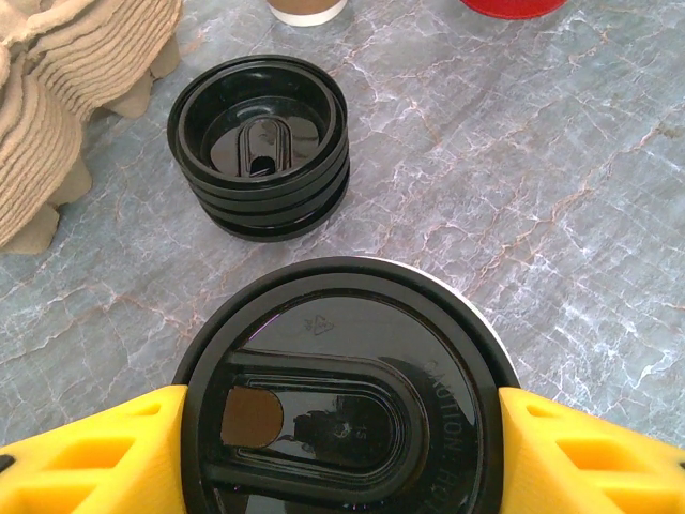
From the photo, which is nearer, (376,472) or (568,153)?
(376,472)

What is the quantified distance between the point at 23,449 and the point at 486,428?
0.086 metres

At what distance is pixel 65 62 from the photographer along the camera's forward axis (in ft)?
0.707

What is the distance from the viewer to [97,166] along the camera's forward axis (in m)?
0.279

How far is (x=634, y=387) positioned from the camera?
0.680ft

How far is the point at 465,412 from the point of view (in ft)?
0.301

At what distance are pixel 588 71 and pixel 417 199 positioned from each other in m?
0.146

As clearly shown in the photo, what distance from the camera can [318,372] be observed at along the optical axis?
9.6cm

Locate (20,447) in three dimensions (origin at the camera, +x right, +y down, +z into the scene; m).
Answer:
(-0.051, 0.031, 0.067)

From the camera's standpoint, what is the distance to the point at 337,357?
0.321ft

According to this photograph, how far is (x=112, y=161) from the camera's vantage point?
0.280 metres

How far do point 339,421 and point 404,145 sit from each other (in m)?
0.206

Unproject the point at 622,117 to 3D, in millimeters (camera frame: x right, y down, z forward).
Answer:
(177, -87, 259)

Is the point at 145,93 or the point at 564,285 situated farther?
the point at 145,93

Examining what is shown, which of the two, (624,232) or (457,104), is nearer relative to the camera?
(624,232)

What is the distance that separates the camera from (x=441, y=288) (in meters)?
0.107

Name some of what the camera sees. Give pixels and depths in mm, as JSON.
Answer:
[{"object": "lidded coffee cup", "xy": [343, 396], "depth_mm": 95}]

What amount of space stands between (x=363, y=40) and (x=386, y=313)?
0.257 metres
